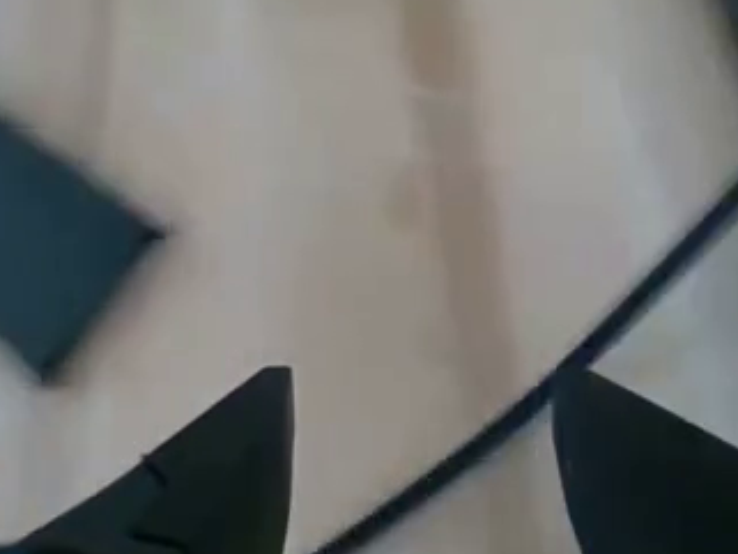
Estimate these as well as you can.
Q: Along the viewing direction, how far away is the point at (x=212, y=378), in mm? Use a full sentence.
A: The point at (x=212, y=378) lies at roughly 178 mm from the camera.
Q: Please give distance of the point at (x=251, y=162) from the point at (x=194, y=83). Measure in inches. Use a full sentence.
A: The point at (x=251, y=162) and the point at (x=194, y=83) are 1.4 in apart.
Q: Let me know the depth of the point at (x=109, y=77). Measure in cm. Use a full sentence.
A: Seen from the camera, the point at (x=109, y=77) lies at a depth of 22.7 cm.
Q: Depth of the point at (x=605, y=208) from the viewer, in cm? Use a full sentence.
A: The point at (x=605, y=208) is at a depth of 16.5 cm.
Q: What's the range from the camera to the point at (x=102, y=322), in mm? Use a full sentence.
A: The estimated depth of the point at (x=102, y=322) from the camera is 194 mm.
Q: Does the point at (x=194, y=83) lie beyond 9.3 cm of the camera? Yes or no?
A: Yes.
